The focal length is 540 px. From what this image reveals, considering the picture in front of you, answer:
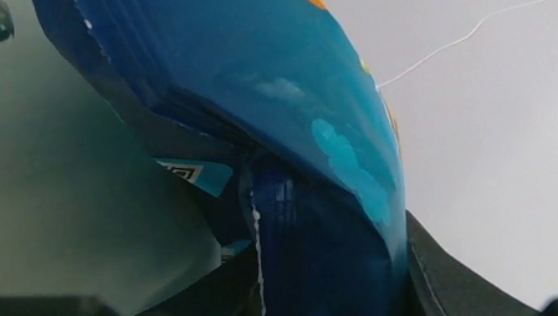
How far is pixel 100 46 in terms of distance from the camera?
8.8cm

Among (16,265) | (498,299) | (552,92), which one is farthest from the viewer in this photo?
(552,92)

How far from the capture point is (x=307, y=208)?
0.292 feet

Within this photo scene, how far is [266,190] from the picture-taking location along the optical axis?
8.9cm

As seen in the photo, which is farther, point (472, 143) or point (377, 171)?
point (472, 143)

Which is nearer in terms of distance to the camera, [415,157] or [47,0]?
[47,0]

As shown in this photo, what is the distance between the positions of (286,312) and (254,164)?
0.03 metres

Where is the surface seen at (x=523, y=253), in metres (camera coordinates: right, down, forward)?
(0.181, 0.071, 0.375)

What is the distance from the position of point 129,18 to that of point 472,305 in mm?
67

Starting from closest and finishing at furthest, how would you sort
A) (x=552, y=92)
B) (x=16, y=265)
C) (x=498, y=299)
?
(x=498, y=299) < (x=16, y=265) < (x=552, y=92)

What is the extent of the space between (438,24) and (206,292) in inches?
12.73

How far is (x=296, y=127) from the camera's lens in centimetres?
8.5

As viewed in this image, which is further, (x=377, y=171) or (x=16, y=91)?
(x=16, y=91)

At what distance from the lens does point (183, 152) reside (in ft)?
0.32

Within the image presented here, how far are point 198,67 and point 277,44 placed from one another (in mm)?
14

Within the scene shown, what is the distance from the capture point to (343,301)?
90mm

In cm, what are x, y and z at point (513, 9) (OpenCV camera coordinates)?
(16.2, -10.3, 34.7)

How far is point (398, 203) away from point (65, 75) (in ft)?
0.37

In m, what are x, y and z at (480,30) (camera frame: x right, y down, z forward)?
(0.141, -0.089, 0.356)

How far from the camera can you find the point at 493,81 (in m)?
0.36

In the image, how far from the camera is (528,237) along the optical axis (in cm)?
37.2

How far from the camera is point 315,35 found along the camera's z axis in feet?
0.30

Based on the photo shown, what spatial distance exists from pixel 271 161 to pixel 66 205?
0.302 feet
